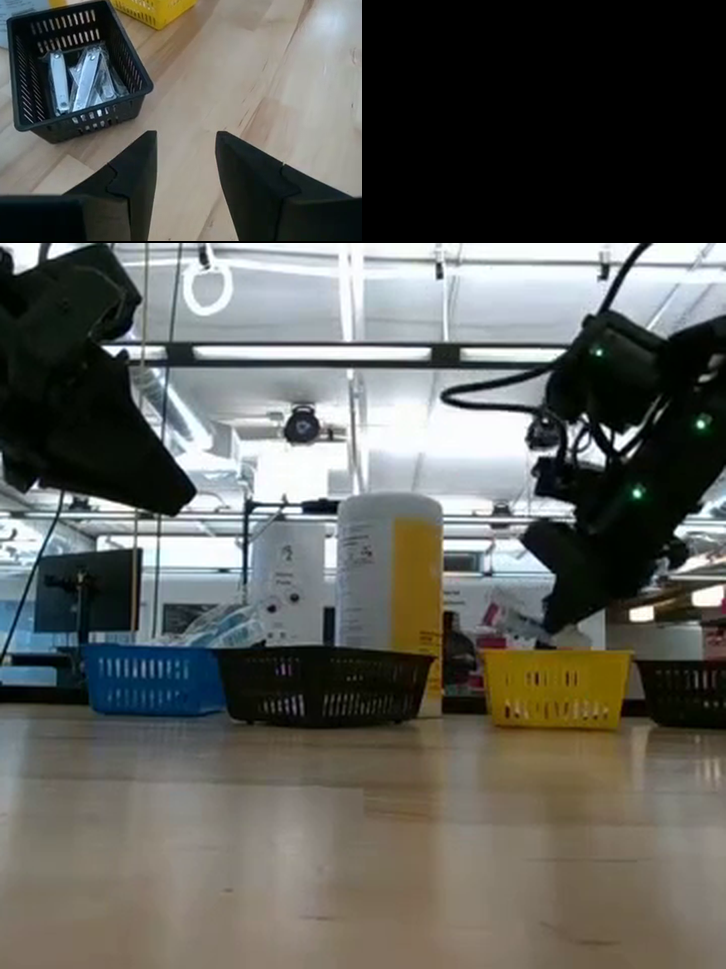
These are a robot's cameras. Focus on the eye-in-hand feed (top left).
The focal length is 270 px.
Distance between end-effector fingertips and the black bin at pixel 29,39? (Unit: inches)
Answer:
10 in
